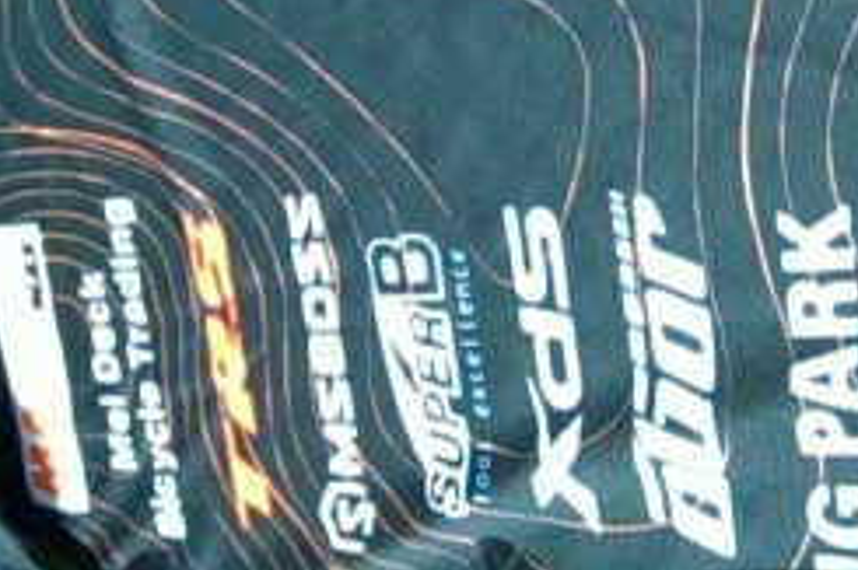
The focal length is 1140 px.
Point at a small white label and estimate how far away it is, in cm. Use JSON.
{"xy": [22, 298], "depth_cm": 32.8}
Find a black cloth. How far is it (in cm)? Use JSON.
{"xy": [660, 47], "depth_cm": 21.0}
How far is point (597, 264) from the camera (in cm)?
22.6
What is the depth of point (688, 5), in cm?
20.6
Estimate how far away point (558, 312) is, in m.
0.232
